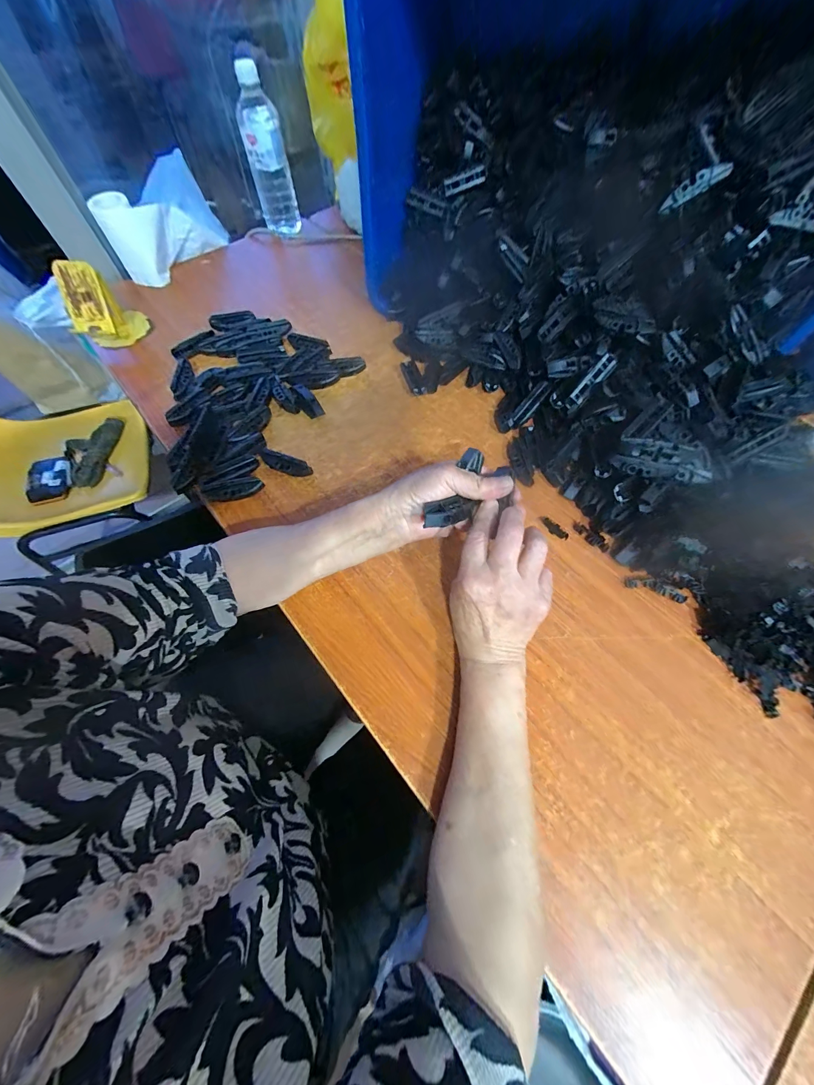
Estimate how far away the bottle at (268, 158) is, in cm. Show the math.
Edges: (242, 57), (287, 238)
Actual span ~ 33.8 cm
Span in pixels = sqrt((287 - 242)**2 + (238 - 57)**2) = 187 px
Focal length ~ 350 px
Distance = focal length * actual span / span in pixels = 350 * 33.8 / 187 = 63.3 cm
